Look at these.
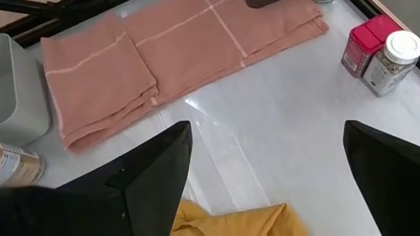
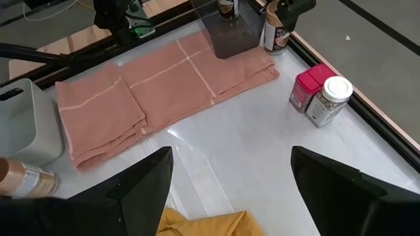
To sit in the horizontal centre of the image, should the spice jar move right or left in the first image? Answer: Left.
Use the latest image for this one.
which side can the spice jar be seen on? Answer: Right.
